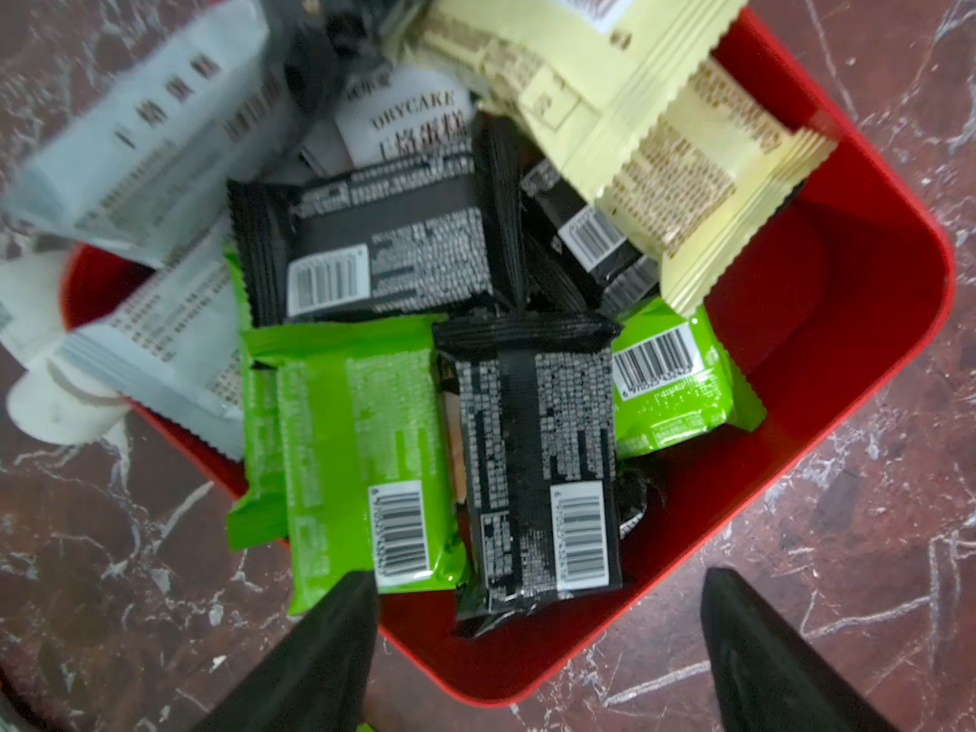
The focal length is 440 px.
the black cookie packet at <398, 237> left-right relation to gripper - Left
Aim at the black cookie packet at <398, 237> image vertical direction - Up
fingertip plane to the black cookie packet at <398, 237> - 5.9 centimetres
